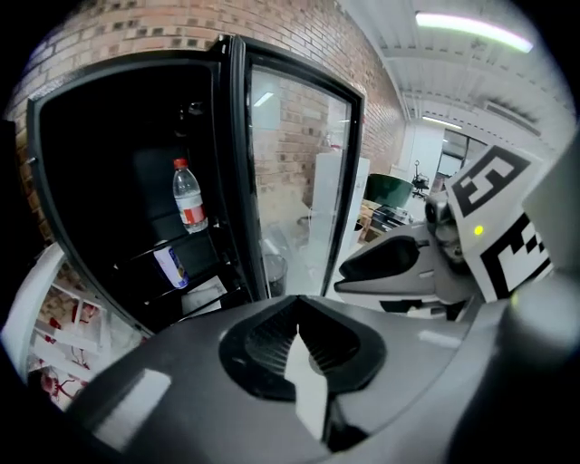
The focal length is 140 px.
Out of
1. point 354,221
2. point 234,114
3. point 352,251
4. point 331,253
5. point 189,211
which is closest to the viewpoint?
point 234,114

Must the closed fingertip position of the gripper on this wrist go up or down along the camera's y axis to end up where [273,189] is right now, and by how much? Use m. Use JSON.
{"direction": "up", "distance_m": 0.146}

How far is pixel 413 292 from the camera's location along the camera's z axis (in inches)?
3.04

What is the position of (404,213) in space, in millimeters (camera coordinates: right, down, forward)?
(1121, -183, 1160)

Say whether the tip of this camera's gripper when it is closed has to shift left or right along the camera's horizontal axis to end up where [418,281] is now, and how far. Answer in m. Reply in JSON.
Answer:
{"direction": "right", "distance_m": 0.087}

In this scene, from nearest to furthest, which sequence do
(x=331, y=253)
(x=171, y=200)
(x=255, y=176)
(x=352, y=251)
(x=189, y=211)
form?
(x=255, y=176)
(x=189, y=211)
(x=171, y=200)
(x=331, y=253)
(x=352, y=251)

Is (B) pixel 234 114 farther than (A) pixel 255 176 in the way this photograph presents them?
No

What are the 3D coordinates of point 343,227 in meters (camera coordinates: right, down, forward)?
(0.189, -0.017, 0.507)

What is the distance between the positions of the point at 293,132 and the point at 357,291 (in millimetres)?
315

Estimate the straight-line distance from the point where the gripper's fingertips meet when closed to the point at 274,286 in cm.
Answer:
35.3

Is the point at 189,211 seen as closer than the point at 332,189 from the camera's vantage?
Yes

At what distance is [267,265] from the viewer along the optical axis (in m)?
0.373

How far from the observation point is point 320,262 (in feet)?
1.974

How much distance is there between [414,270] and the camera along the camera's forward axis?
0.089 meters

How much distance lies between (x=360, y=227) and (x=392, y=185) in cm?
93.5

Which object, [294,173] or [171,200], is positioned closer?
[294,173]

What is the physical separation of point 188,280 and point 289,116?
1.630 ft

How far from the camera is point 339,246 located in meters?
0.557

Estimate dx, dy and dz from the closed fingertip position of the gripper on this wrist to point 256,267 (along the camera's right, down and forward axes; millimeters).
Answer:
(-97, 33, 202)

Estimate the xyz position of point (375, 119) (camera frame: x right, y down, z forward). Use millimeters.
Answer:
(1125, -1546, 1399)

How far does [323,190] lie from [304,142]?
6.42 inches

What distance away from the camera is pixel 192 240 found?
1.682 ft

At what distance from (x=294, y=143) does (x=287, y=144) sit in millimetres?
22

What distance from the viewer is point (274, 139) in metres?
0.240

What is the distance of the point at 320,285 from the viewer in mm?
736

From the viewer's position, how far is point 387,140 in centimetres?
202.9

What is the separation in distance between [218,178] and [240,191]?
0.239 ft
